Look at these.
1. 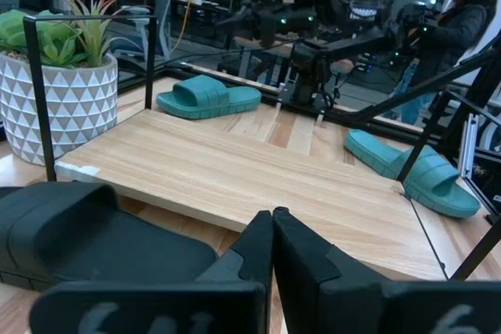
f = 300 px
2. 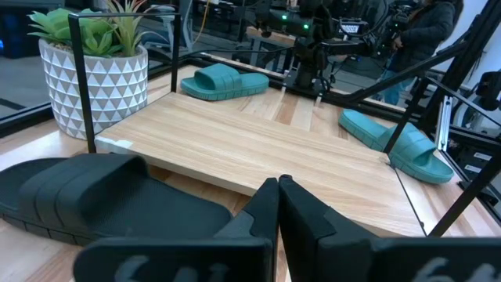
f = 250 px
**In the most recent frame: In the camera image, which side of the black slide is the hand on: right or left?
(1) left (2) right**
2

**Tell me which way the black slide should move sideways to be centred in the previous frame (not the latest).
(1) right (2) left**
1

